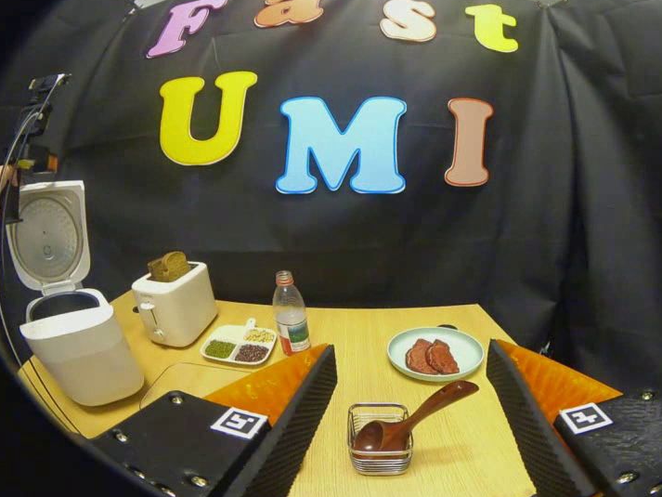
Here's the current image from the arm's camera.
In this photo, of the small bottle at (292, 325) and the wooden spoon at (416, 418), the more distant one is the small bottle.
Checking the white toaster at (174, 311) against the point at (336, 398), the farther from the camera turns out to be the white toaster at (174, 311).
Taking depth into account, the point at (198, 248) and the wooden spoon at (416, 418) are 78.8 cm apart.
